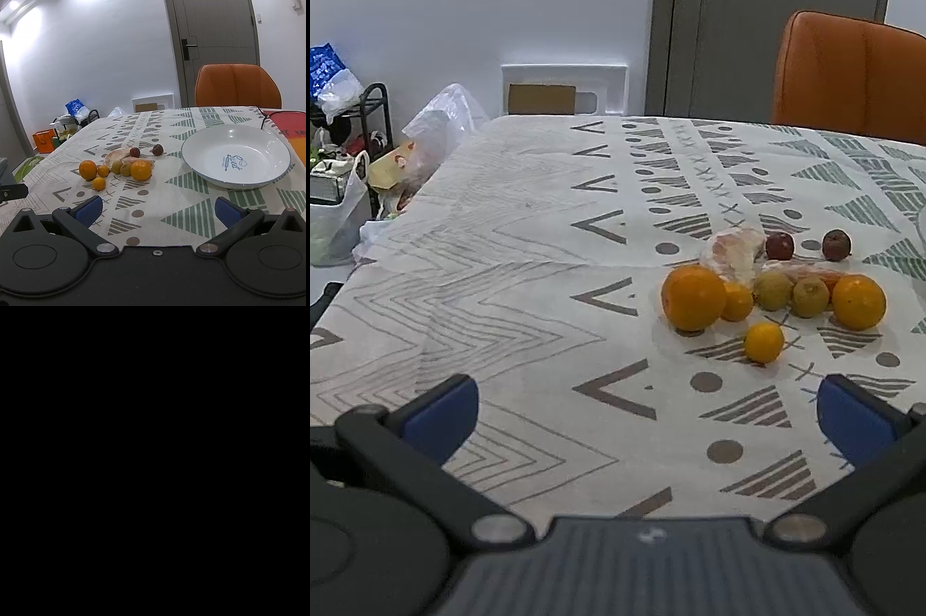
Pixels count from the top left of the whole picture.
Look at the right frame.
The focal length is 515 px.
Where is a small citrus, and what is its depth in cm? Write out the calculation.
Position in the image: (764, 342)
Edges: (751, 362), (775, 324)
Size in the image = √((775 - 751)² + (362 - 324)²) = 45 px
Real size ≈ 2.7 cm
Depth = focal length × real size / size in the image = 515 × 2.7 / 45 = 30.9 cm
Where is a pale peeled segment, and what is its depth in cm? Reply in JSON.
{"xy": [734, 256], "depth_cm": 37.5}
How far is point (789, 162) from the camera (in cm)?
57.1
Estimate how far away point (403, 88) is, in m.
1.738
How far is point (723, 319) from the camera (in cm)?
33.6
